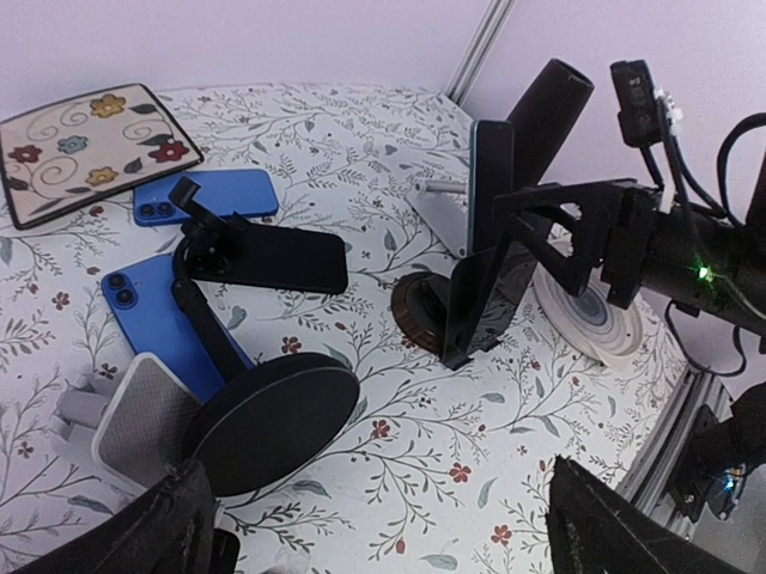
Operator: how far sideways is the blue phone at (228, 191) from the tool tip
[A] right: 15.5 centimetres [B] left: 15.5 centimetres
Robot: [B]
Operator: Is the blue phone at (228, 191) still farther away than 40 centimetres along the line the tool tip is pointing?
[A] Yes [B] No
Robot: [B]
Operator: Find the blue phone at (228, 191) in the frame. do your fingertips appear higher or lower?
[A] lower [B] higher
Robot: [A]
